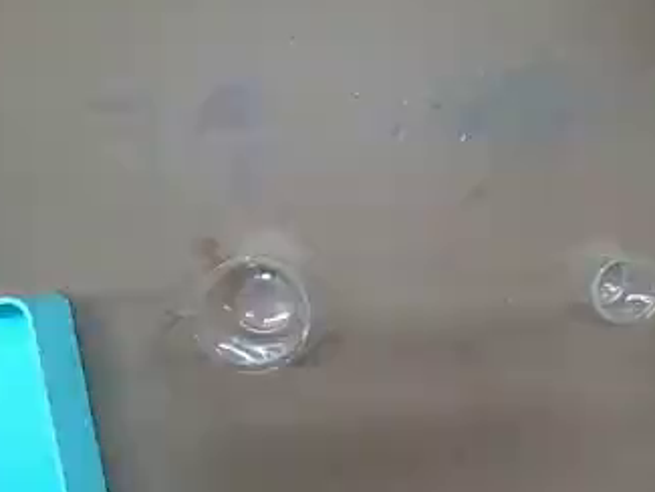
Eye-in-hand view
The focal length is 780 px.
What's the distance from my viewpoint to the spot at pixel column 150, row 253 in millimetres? 600 millimetres
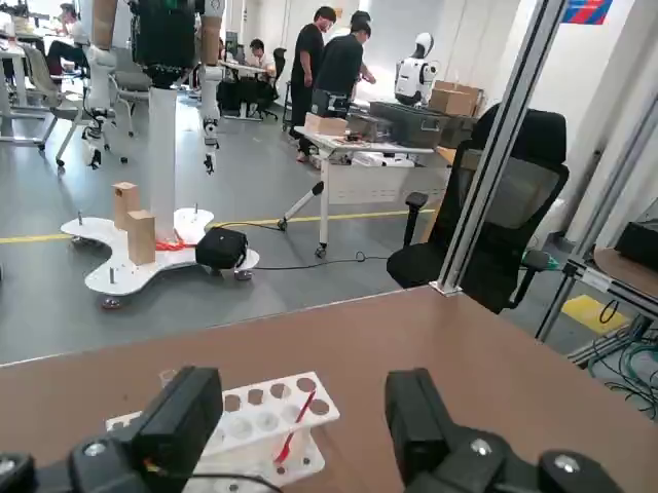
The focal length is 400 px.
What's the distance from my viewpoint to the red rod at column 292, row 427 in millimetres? 402 millimetres
